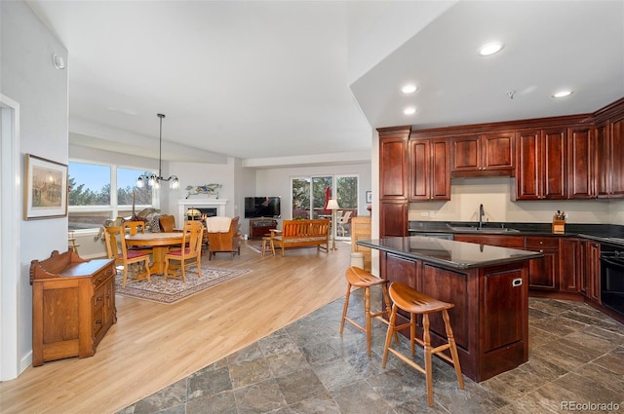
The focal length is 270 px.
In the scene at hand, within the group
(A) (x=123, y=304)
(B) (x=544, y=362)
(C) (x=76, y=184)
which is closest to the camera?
(B) (x=544, y=362)

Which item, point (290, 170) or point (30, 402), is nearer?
point (30, 402)

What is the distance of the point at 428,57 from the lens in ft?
6.79

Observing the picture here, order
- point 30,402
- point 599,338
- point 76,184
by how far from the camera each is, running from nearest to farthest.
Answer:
point 30,402
point 599,338
point 76,184

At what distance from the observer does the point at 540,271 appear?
11.7ft

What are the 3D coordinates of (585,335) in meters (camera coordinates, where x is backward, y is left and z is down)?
(-2.58, -2.59, 1.22)

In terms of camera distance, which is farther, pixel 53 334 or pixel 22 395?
pixel 53 334

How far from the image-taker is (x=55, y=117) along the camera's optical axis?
8.09 ft

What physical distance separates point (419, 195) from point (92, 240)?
288 inches

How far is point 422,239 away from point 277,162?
22.1ft

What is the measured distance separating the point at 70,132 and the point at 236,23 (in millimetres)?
4666

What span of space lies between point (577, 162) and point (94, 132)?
310 inches

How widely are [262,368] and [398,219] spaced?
9.48ft

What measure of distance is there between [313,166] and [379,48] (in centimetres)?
721

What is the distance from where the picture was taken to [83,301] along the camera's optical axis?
2.24 metres

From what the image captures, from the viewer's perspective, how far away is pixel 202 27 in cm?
230

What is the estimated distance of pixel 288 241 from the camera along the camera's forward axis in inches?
267

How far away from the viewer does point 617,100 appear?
3059mm

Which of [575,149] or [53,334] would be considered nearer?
[53,334]

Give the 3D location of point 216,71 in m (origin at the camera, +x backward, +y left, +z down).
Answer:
(-3.07, 1.07, -1.53)

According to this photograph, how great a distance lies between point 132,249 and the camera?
5.16 meters

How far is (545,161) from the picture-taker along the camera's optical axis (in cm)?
374

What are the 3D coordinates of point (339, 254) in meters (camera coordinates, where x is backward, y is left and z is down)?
(-6.98, -0.71, 1.22)
